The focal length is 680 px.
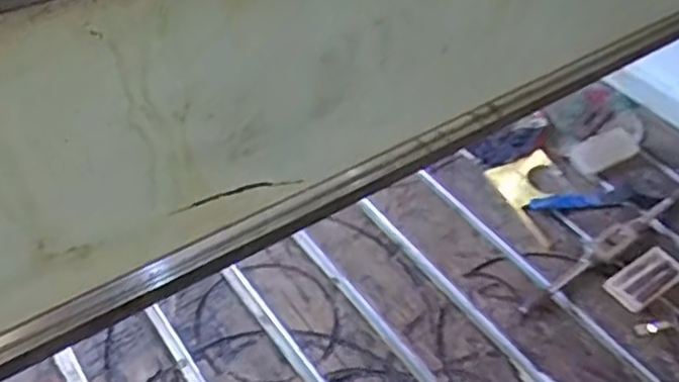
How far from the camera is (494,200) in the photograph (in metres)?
0.898

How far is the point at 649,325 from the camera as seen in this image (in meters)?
0.765

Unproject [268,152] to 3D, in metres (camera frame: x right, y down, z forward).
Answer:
(-0.041, -0.023, 0.396)

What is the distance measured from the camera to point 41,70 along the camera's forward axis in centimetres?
28.1

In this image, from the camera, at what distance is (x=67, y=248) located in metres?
0.347

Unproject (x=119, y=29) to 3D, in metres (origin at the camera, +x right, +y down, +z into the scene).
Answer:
(-0.093, -0.068, 0.289)

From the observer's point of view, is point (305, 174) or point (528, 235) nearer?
point (305, 174)

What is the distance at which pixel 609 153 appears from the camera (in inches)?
38.25

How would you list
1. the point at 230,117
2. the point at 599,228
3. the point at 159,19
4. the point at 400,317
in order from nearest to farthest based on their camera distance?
the point at 159,19, the point at 230,117, the point at 400,317, the point at 599,228

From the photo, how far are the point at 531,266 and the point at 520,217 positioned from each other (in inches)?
3.17

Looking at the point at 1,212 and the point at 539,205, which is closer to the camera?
the point at 1,212

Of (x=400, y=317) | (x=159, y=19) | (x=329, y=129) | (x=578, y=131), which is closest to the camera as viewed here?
(x=159, y=19)

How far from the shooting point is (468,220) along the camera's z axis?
882 mm

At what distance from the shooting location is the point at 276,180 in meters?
0.417

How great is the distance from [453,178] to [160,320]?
0.420m

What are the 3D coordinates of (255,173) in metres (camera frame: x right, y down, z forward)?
(-0.050, -0.010, 0.401)

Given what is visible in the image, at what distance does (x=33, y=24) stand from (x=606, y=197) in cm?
80.7

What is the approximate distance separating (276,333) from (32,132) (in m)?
0.494

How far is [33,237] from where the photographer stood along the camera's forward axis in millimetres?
331

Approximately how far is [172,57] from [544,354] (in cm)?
58.2

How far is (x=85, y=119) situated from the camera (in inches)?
12.16

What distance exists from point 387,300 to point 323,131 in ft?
1.323

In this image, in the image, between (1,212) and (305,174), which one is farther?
(305,174)
